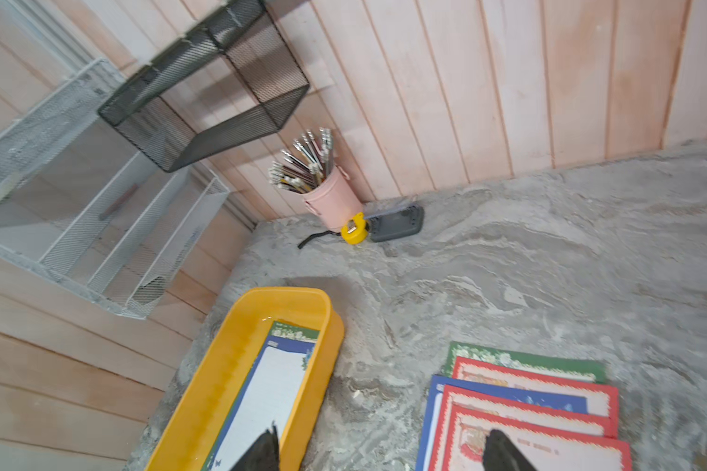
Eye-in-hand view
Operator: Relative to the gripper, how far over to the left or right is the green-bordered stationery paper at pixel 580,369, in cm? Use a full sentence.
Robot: To be in line with the green-bordered stationery paper at pixel 580,369, the fingertips should slide 21.1 centimetres to the right.
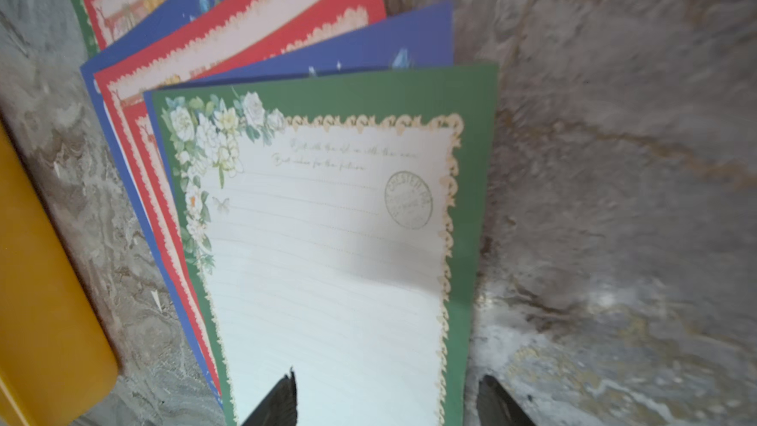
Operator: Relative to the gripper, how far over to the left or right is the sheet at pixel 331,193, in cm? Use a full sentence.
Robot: To be in line with the sheet at pixel 331,193, the fingertips should slide 2.5 centimetres to the left.
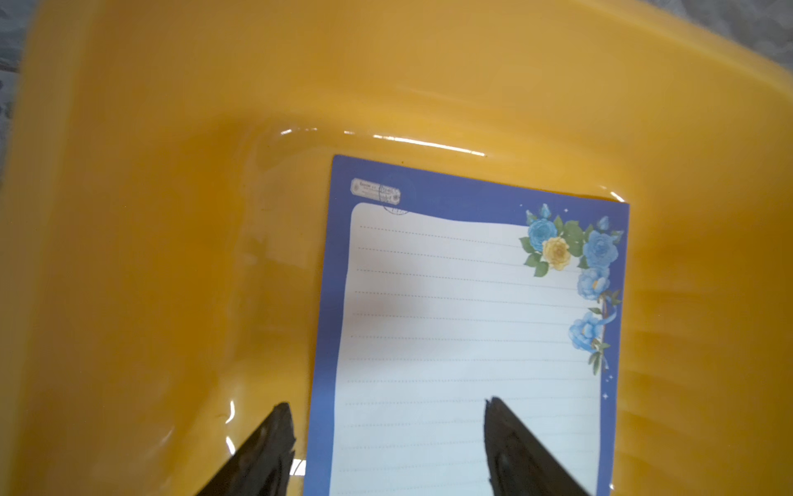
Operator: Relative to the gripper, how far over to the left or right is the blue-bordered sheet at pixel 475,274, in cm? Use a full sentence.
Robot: To be in line with the blue-bordered sheet at pixel 475,274, the fingertips should slide 4.2 centimetres to the right.
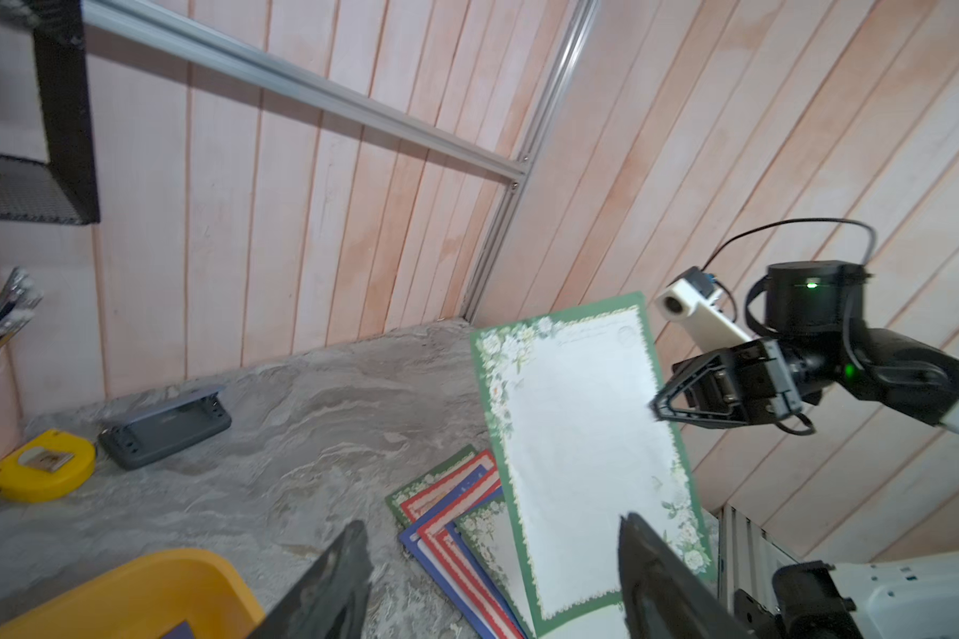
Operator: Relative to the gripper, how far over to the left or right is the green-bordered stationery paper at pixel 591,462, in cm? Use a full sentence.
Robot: To be in line with the green-bordered stationery paper at pixel 591,462, the fingertips should slide 7.8 centimetres to the right.
